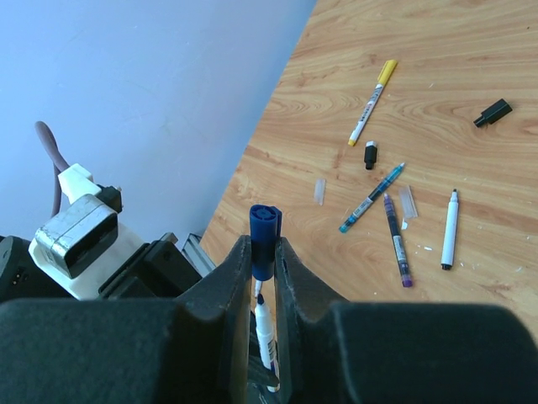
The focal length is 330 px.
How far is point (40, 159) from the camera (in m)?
0.655
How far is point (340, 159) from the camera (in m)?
0.511
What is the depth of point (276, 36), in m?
0.809
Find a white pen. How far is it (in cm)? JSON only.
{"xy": [447, 258], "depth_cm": 32.1}
